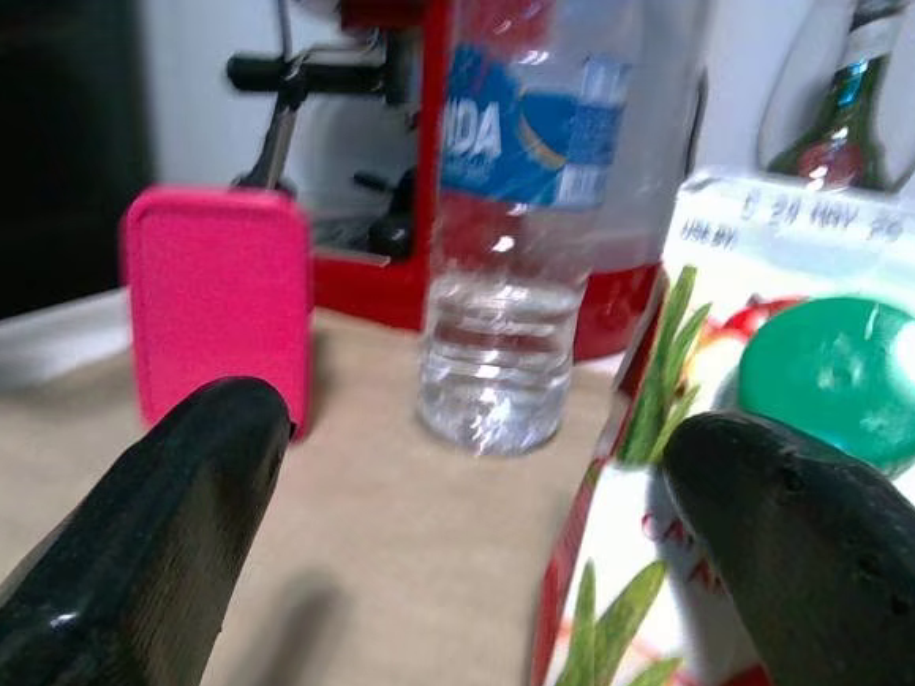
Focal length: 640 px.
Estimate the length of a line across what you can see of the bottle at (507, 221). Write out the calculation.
Physical span ≈ 5.4 cm
Endpoints: (438, 215), (587, 229)
Span in pixels = √((587 − 438)² + (229 − 215)²) = 150 px
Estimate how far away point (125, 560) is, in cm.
6.0
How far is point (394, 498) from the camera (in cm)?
21.7
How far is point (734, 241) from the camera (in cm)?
11.4
